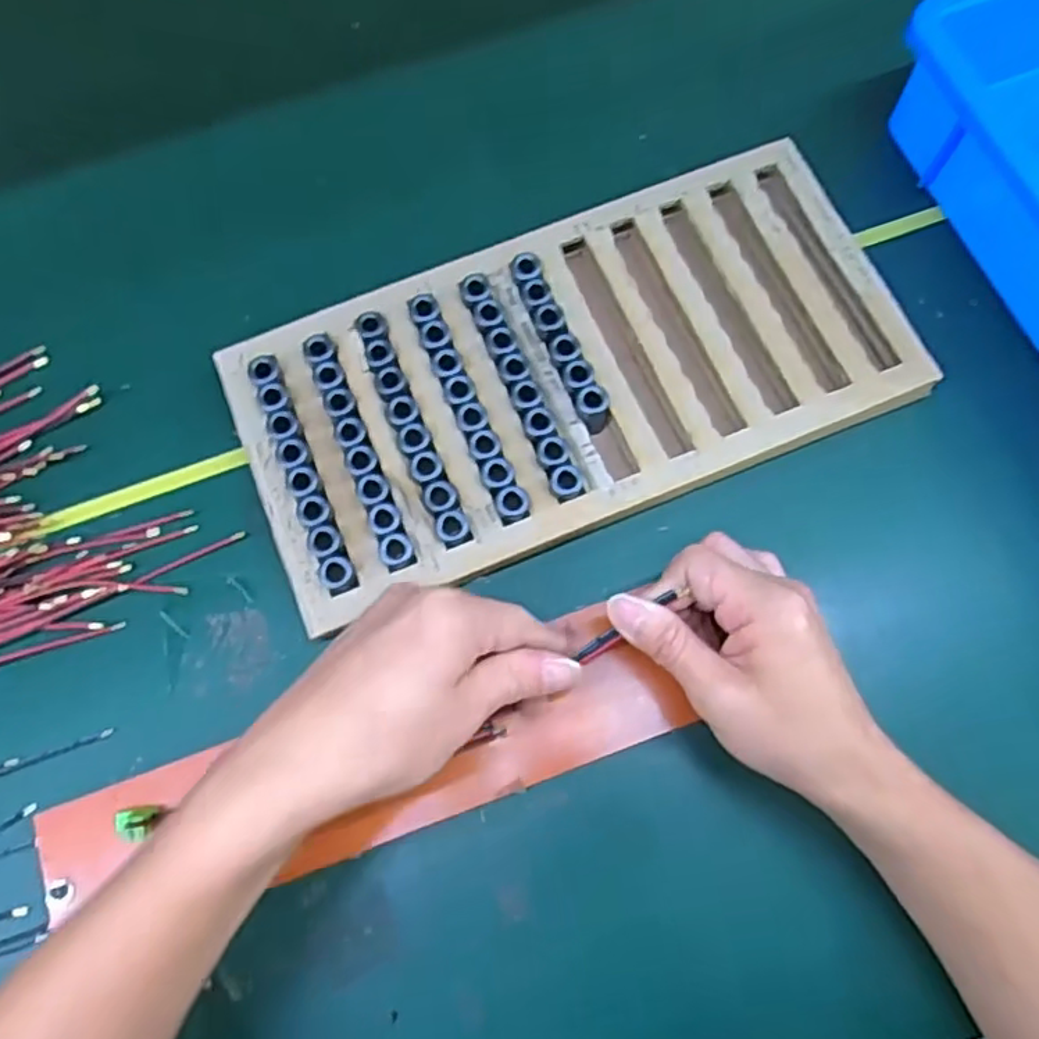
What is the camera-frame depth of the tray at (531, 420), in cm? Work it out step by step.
Edges: (261, 498), (869, 256)
Physical size across the line of sight: about 36.8 cm
Size in pixels = sqrt((869 - 261)^2 + (498 - 256)^2) = 654 px
Focal length: about 780 px
Distance = focal length * physical size / size in pixels = 780 * 36.8 / 654 = 43.9 cm
